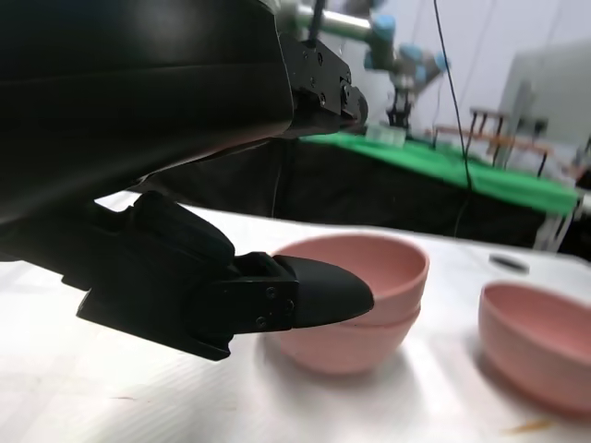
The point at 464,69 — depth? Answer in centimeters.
204.3
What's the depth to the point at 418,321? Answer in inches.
13.9
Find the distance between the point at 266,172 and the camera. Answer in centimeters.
99.2
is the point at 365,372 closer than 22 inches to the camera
yes
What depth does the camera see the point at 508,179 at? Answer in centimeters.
100.3
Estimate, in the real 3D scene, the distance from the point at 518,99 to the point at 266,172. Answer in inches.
45.9
